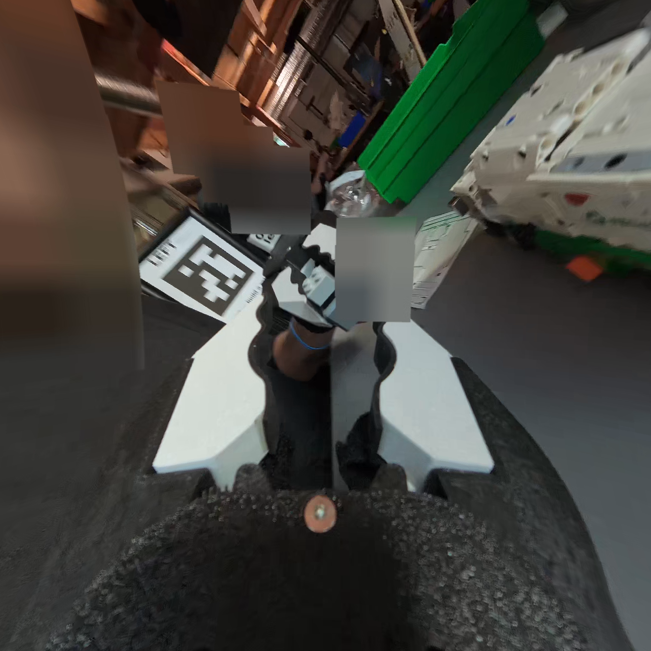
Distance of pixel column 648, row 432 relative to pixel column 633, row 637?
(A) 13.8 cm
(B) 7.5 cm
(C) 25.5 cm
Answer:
(B)
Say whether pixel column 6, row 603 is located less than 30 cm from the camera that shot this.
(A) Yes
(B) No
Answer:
(A)
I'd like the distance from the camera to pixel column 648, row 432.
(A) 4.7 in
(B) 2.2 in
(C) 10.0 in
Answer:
(A)
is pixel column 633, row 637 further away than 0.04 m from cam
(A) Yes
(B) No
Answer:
(A)
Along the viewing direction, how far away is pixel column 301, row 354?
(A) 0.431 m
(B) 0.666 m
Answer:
(A)
